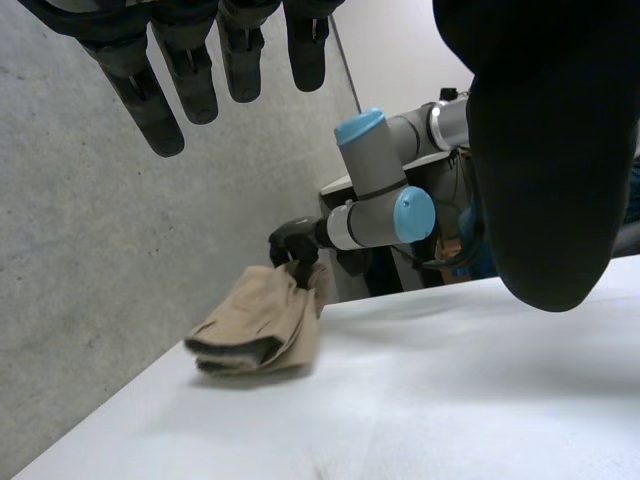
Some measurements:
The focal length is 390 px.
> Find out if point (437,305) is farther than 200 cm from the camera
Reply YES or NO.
NO.
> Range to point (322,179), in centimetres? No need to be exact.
187 cm.
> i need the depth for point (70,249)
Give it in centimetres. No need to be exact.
72 cm.
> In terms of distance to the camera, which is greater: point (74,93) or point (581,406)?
Point (74,93).
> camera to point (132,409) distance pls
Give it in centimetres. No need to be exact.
64 cm.
